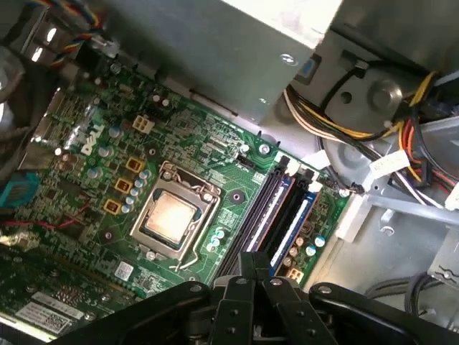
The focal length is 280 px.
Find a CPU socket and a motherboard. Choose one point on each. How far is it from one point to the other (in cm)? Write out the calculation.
CPU socket: at (179, 210), depth ≈ 21.8 cm
Motherboard: at (155, 190), depth ≈ 21.9 cm
Difference across the image ≈ 2.4 cm
Depth difference = 21.9 - 21.8 = 0.1 cm
Straight-line distance = √(difference across the image² + depth difference²) = √(2.4² + 0.1²) = 2.4 cm
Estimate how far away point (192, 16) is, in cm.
10.0
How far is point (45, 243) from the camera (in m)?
0.223
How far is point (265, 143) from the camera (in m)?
0.223
